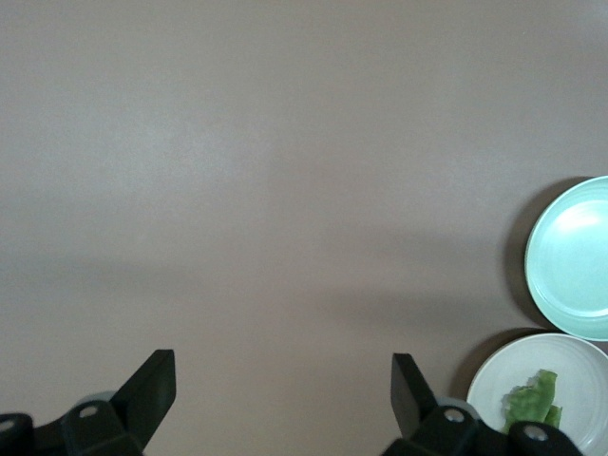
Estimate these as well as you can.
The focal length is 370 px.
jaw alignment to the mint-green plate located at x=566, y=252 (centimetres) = right 33 and up 1
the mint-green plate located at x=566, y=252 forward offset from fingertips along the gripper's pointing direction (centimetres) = 28
